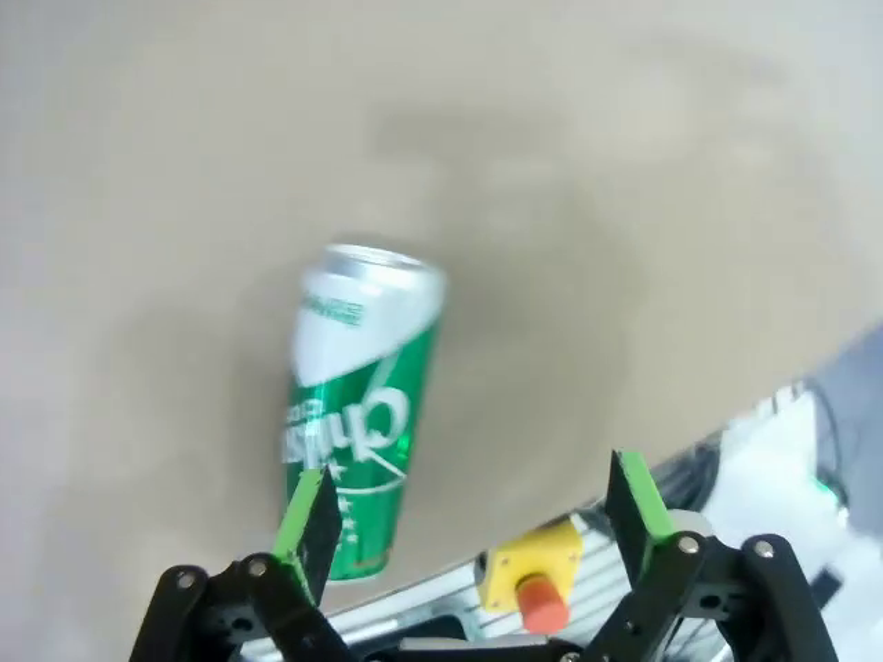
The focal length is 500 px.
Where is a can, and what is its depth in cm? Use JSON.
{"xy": [369, 313], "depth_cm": 15.9}
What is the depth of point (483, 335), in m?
0.219
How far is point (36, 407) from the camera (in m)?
0.195
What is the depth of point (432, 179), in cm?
19.7
